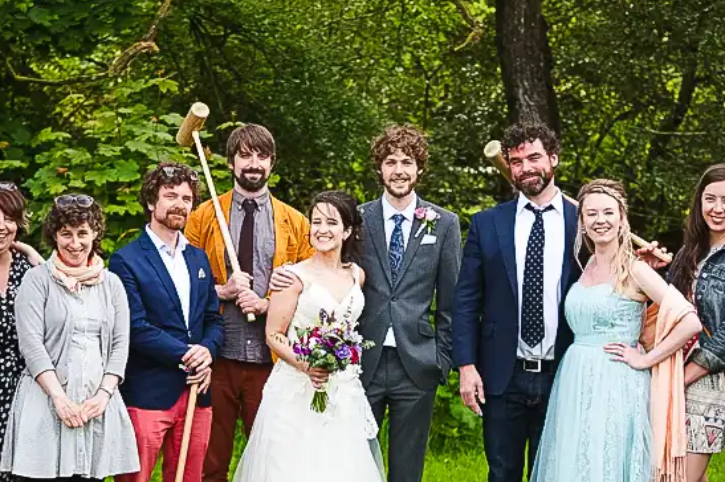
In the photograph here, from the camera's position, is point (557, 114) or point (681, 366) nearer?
point (681, 366)

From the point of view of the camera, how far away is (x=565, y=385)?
6160 mm

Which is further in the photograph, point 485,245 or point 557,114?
point 557,114

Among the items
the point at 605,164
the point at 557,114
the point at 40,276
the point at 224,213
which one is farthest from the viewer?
the point at 605,164

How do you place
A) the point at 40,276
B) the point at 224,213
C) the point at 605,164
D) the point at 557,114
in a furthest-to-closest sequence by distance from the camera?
the point at 605,164, the point at 557,114, the point at 224,213, the point at 40,276

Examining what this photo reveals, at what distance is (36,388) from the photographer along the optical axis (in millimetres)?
5986

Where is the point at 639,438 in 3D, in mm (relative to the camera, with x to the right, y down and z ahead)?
(1205, 861, 6046)

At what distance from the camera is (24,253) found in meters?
6.46

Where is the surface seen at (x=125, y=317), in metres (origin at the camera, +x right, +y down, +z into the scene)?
(-1.05, 0.34, 6.22)

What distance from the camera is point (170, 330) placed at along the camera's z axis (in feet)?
21.4

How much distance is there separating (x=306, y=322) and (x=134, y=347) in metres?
0.81

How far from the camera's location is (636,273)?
6.07m

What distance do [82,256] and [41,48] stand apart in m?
5.20

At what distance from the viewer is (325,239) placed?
21.6 ft

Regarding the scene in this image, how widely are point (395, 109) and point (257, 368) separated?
31.7ft

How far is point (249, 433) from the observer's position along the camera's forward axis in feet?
22.4

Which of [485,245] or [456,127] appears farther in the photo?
[456,127]

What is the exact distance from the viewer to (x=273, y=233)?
7059mm

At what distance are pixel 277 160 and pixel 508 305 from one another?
719 centimetres

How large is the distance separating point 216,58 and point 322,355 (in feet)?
24.6

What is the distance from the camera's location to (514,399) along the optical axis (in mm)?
6375

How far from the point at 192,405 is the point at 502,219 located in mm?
1690

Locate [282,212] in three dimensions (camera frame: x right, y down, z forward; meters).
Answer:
(-0.40, -0.14, 7.11)
